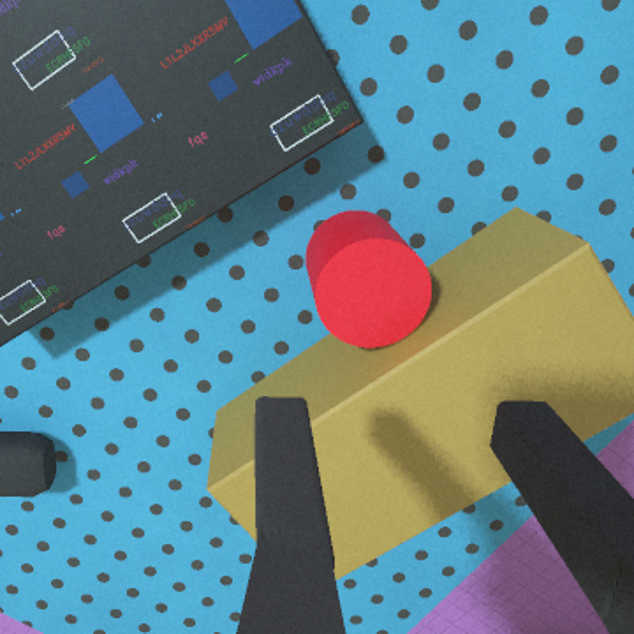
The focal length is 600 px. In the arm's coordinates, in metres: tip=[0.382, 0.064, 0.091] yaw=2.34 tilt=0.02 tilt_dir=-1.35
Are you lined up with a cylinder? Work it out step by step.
Cylinder: pixel (367, 280)
Spot straight below the gripper: (344, 289)
Error right in the picture: about 0.007 m
Error up in the picture: about 0.003 m
Picture right, in the arm's axes = (cos(yaw), sin(yaw)) = (cos(2.34), sin(2.34)) = (-0.696, 0.718)
Picture up, in the arm's axes = (-sin(yaw), cos(yaw)) = (-0.718, -0.696)
Move = error right * picture right + error up * picture up = 0.007 * (-0.696, 0.718) + 0.003 * (-0.718, -0.696) = (-0.007, 0.003) m
New position = tip + move = (0.382, 0.064) + (-0.007, 0.003) = (0.375, 0.067) m
Length of the move = sqrt((-0.007)^2 + 0.003^2) = 0.008 m
Lined up (within 0.02 m)? 0.008 < 0.02, so yes
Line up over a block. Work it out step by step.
Block: pixel (448, 388)
Spot straight below the gripper: (344, 289)
Error right in the picture: about 0.032 m
Error up in the picture: about -0.026 m
Picture right, in the arm's axes = (cos(yaw), sin(yaw)) = (cos(2.34), sin(2.34)) = (-0.696, 0.718)
Picture up, in the arm's axes = (-sin(yaw), cos(yaw)) = (-0.718, -0.696)
Move = error right * picture right + error up * picture up = 0.032 * (-0.696, 0.718) + (-0.026) * (-0.718, -0.696) = (-0.004, 0.041) m
New position = tip + move = (0.382, 0.064) + (-0.004, 0.041) = (0.378, 0.105) m
Length of the move = sqrt((-0.004)^2 + 0.041^2) = 0.041 m
Lined up already (within 0.02 m)? 0.041 >= 0.02, so no
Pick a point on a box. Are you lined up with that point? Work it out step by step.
Box: pixel (80, 94)
Spot straight below the gripper: (344, 289)
Error right in the picture: about -0.079 m
Error up in the picture: about 0.054 m
Picture right, in the arm's axes = (cos(yaw), sin(yaw)) = (cos(2.34), sin(2.34)) = (-0.696, 0.718)
Picture up, in the arm's axes = (-sin(yaw), cos(yaw)) = (-0.718, -0.696)
Move = error right * picture right + error up * picture up = -0.079 * (-0.696, 0.718) + 0.054 * (-0.718, -0.696) = (0.016, -0.094) m
New position = tip + move = (0.382, 0.064) + (0.016, -0.094) = (0.398, -0.030) m
Length of the move = sqrt(0.016^2 + (-0.094)^2) = 0.095 m
Lined up (within 0.02 m)? 0.095 >= 0.02, so no
